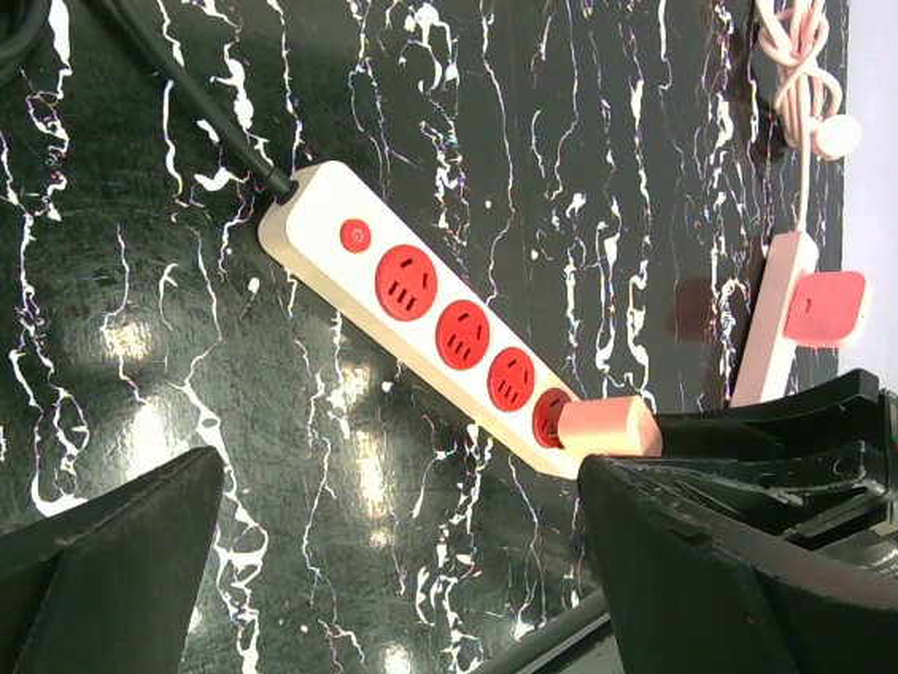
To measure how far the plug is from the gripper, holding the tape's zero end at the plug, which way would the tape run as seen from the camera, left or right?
left

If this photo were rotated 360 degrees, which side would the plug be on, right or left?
right

